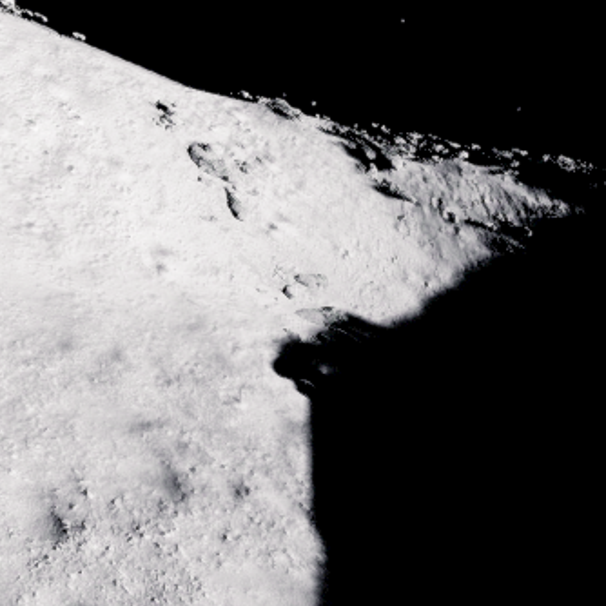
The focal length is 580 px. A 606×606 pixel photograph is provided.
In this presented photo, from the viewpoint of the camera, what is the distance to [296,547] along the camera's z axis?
8.13 meters

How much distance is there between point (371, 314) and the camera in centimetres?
2277

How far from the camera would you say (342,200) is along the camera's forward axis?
31.9 meters

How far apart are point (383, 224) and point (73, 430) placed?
25.1 metres

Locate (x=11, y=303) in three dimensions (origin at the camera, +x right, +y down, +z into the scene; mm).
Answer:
(-5908, 13, 11144)

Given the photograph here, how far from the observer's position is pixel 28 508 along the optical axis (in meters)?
6.28

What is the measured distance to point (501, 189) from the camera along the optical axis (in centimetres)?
3893

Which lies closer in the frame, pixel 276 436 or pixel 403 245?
pixel 276 436

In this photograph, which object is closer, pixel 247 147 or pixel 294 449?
pixel 294 449

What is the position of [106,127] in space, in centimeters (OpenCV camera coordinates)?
(-864, -771, 2418)

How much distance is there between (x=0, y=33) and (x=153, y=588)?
2686 centimetres

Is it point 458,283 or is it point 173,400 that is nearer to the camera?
point 173,400

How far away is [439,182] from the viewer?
37.8 meters

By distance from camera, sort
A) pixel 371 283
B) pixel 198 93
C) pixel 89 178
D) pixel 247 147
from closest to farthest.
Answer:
pixel 89 178 < pixel 371 283 < pixel 247 147 < pixel 198 93

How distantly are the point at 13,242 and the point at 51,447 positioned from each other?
810 cm

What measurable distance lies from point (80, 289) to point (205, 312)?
386cm

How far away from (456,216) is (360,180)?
5866 mm

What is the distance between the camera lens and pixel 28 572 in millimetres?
5391

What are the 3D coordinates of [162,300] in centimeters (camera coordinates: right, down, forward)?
(-391, -10, 1568)

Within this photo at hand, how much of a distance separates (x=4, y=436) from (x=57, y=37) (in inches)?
1178

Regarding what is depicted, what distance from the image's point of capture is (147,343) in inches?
512

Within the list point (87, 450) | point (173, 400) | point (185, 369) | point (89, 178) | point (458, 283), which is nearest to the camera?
point (87, 450)

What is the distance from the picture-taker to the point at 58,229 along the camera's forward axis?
1616 centimetres
